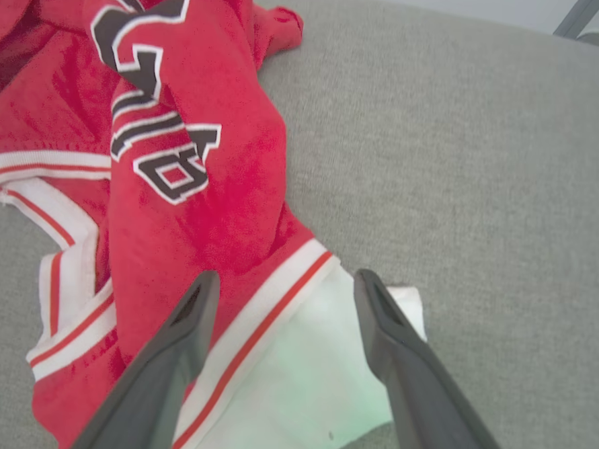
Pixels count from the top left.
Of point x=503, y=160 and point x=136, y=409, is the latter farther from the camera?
No.
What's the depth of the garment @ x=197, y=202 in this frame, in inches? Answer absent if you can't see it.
6.5
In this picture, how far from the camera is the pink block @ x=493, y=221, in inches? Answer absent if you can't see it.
absent
